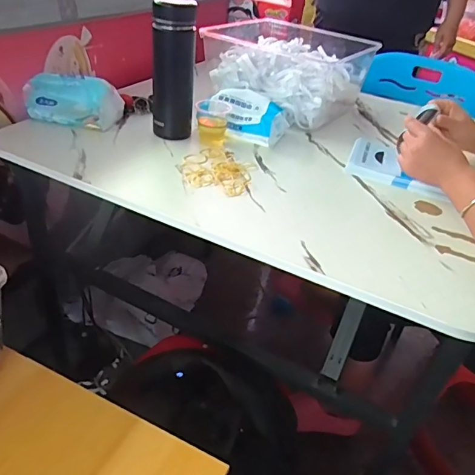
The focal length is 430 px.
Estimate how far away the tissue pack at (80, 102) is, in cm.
77.7
